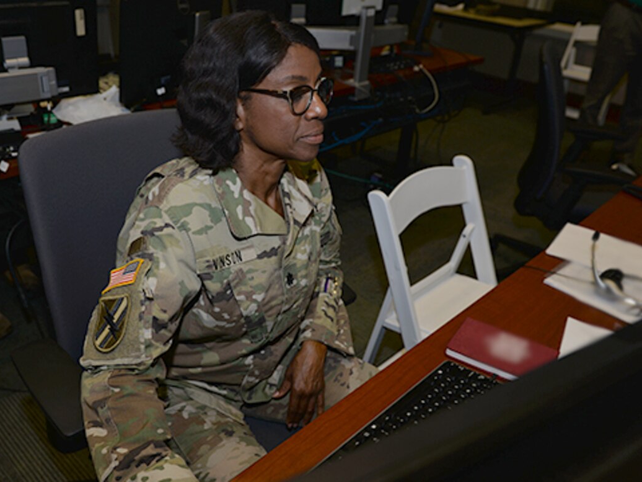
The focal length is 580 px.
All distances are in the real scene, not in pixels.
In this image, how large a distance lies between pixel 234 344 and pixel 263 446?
21cm

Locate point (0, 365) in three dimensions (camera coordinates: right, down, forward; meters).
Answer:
(-1.08, 0.42, 1.97)

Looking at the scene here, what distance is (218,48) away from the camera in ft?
3.33

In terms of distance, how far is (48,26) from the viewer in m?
1.77

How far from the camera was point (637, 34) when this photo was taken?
3.41 metres

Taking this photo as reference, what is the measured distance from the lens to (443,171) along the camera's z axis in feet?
4.99

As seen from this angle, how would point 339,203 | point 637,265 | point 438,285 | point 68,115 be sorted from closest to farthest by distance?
1. point 637,265
2. point 438,285
3. point 68,115
4. point 339,203

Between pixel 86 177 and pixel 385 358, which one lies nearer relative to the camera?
pixel 86 177

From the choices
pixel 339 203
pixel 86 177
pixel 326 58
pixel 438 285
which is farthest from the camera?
pixel 339 203

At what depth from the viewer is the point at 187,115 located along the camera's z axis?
107 cm

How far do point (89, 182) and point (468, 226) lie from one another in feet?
3.29

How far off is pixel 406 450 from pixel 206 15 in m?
2.06

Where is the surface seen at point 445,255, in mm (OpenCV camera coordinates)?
(597, 68, 2787)

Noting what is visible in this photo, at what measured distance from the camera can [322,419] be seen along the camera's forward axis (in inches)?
35.8

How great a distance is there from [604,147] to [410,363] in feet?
12.5

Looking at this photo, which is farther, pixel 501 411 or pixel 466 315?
pixel 466 315

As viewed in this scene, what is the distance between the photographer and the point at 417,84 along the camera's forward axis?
2.79m

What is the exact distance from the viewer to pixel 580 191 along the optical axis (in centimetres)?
206

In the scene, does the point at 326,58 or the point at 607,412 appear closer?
the point at 607,412

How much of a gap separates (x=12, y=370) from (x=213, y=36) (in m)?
1.49

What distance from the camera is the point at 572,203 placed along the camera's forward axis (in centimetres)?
209

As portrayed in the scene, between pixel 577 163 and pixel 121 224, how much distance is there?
163cm

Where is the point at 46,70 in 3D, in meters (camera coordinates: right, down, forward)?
(-0.83, -0.51, 1.76)
